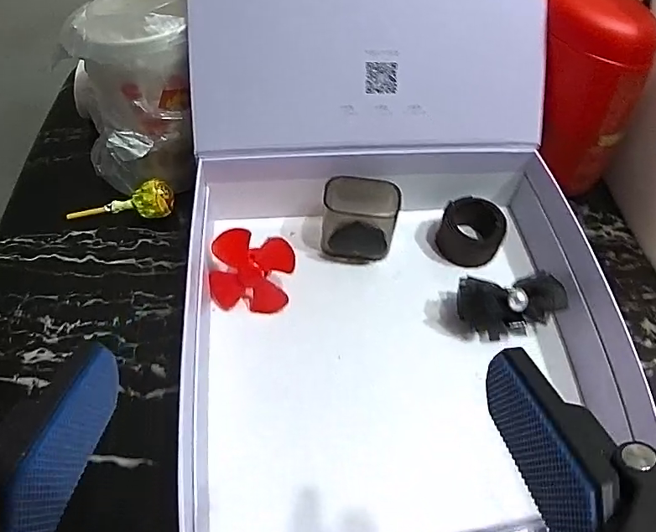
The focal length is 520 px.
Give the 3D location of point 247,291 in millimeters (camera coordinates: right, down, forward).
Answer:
(-48, 15, 306)

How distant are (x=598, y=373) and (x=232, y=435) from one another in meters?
0.204

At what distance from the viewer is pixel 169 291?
1.019ft

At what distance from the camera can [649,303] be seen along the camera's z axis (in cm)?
32.2

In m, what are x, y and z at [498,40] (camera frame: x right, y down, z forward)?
(0.109, -0.138, 0.287)

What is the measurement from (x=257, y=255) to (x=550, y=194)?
0.617 feet

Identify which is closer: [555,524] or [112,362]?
[555,524]

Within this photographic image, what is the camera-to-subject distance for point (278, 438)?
258 mm

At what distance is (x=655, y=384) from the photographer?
11.21 inches

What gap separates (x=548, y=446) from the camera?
0.086 meters

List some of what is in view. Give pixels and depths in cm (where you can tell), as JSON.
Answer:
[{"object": "black bow", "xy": [506, 303], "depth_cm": 27.9}, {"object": "smoky cube", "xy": [361, 219], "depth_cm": 29.7}, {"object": "black marbled desk", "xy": [65, 278], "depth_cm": 30.9}, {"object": "black ring", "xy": [472, 232]}, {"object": "open white box", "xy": [586, 266], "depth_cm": 27.5}, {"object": "red propeller", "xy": [252, 271], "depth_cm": 29.0}]

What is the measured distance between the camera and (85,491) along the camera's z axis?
0.232 m

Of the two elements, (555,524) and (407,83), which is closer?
(555,524)

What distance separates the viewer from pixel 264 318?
30.0cm

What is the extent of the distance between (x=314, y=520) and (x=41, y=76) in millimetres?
522

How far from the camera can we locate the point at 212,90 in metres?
0.282

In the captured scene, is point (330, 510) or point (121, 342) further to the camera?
point (121, 342)

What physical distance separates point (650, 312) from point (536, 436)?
29.7cm
